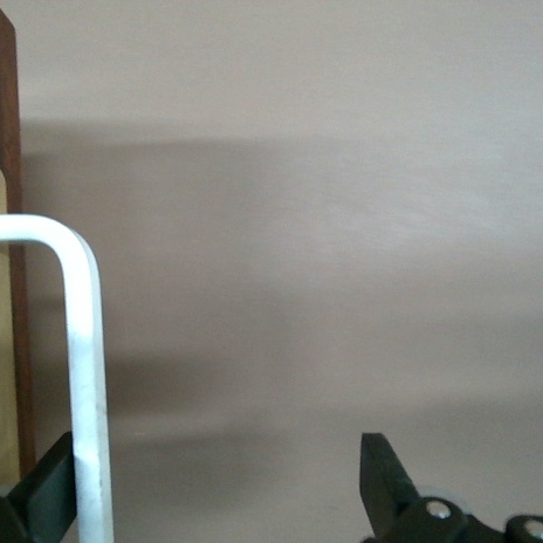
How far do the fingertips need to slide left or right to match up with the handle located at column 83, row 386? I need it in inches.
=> It's 1.5 inches left.
